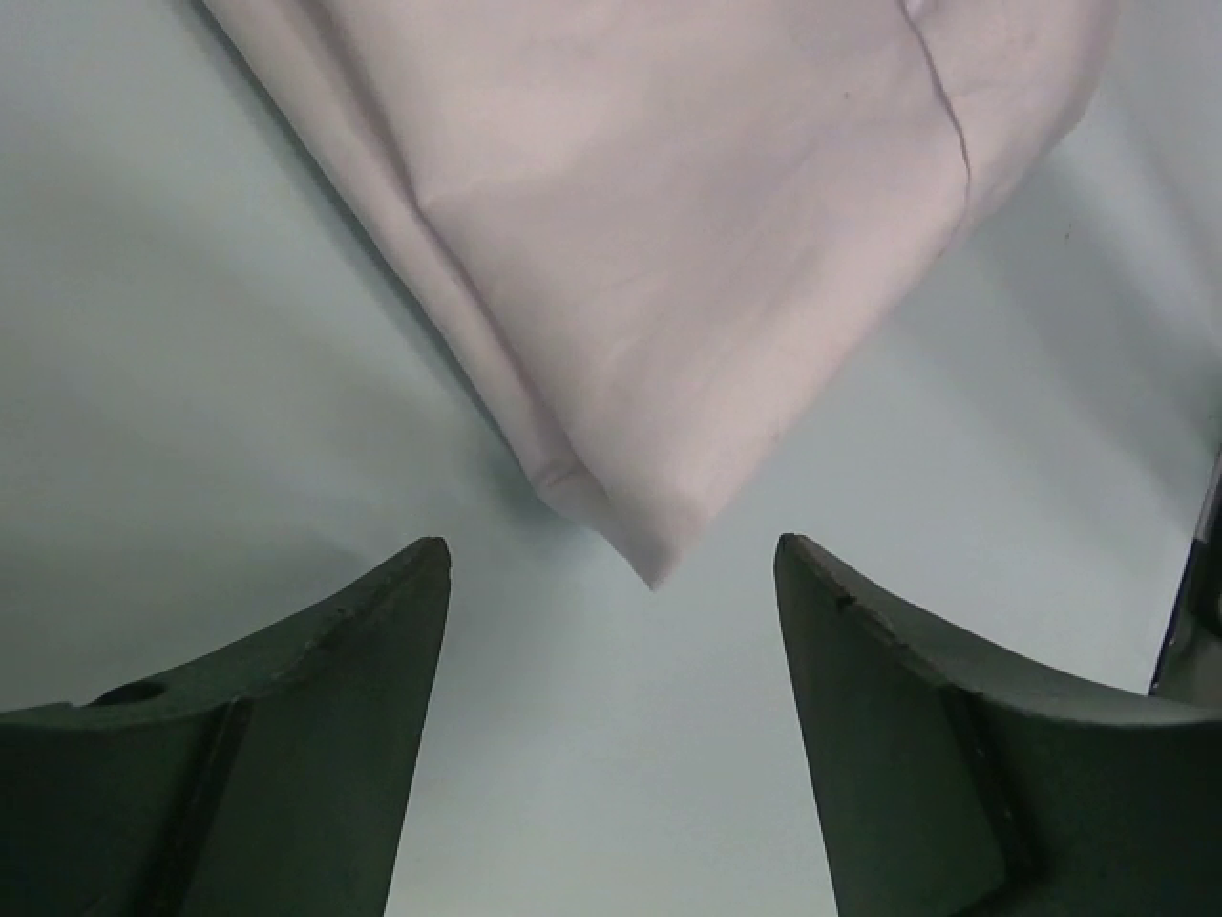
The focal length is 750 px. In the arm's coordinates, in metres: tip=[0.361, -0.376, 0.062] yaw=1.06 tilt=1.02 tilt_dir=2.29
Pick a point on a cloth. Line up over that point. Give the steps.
Cloth: pixel (652, 209)
Where the gripper would land: (525, 526)
Gap right in the picture ~ 0.021 m
Gap up in the picture ~ 0.077 m
Picture right, in the arm's axes = (cos(yaw), sin(yaw)) = (cos(1.06), sin(1.06)) = (0.489, 0.872)
Picture up, in the arm's axes = (-sin(yaw), cos(yaw)) = (-0.872, 0.489)
Move = gap right * picture right + gap up * picture up = 0.021 * (0.489, 0.872) + 0.077 * (-0.872, 0.489) = (-0.057, 0.056) m
Target = tip + move = (0.361, -0.376) + (-0.057, 0.056) = (0.304, -0.320) m
Length of the move = sqrt((-0.057)**2 + 0.056**2) = 0.080 m
Lined up to begin with (within 0.02 m)? 0.080 >= 0.02, so no
